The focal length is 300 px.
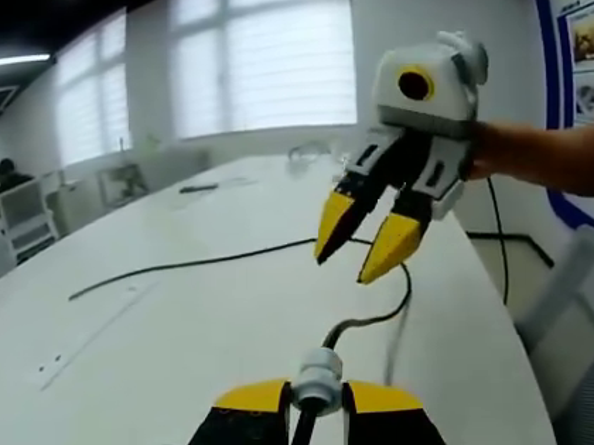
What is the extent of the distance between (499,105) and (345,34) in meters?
1.41

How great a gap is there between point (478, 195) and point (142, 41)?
12.569 feet

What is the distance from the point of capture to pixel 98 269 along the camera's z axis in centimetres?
57.5

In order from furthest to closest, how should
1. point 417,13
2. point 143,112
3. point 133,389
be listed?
1. point 143,112
2. point 417,13
3. point 133,389

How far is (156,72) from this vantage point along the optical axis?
106.65 inches

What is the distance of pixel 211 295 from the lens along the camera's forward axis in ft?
1.48

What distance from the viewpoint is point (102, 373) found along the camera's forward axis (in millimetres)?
284

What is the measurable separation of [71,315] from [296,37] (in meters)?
2.60

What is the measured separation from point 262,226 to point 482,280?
1.673ft

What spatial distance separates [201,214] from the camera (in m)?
0.89

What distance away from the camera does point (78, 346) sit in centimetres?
32.8

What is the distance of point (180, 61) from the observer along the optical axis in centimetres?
260.4

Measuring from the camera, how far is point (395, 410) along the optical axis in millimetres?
77

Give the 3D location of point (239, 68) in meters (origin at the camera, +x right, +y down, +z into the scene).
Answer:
(-0.543, -1.437, 2.493)

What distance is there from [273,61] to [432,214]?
2650 mm

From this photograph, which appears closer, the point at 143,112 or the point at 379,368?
the point at 379,368

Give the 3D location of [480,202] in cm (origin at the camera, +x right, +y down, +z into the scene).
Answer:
(160.1, -20.4, 228.3)

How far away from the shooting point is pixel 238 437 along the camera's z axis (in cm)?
6.5

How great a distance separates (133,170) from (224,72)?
1.37 metres

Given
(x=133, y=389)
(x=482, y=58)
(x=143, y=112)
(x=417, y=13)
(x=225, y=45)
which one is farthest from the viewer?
(x=143, y=112)

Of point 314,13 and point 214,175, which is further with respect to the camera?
point 314,13

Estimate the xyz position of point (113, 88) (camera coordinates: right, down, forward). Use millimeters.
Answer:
(-2259, -1691, 2920)

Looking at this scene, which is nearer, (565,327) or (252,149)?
(565,327)
